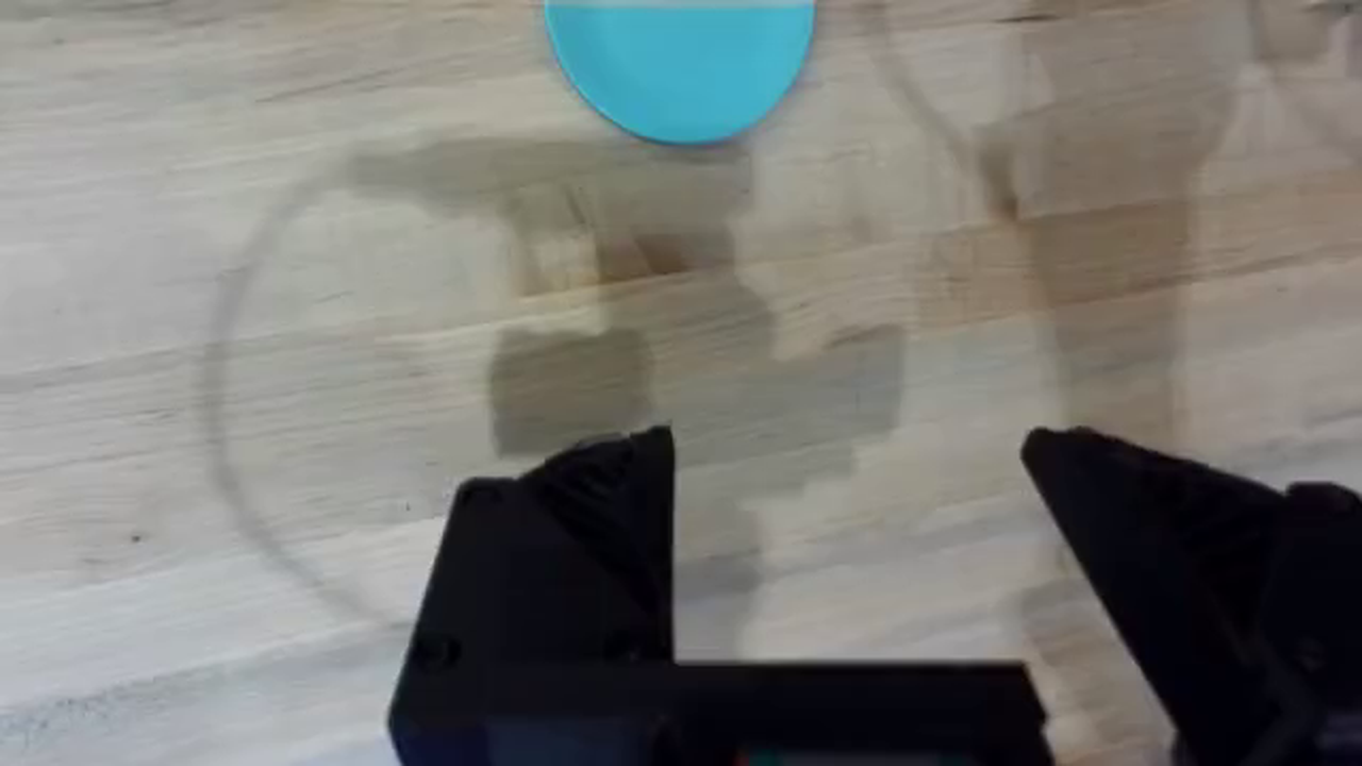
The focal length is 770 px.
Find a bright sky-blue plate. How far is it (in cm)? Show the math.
Position in the image: (682, 67)
Endpoints: (562, 72), (799, 72)
Size in pixels = 799 - 562 = 237 px
Actual size ≈ 10.1 cm
Distance from the camera = focal length × actual size / size in pixels = 770 × 10.1 / 237 = 32.8 cm
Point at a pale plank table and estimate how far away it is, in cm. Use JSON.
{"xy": [216, 213], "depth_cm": 31.2}
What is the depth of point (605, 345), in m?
0.349
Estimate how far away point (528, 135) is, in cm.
32.8
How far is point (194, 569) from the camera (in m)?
0.334
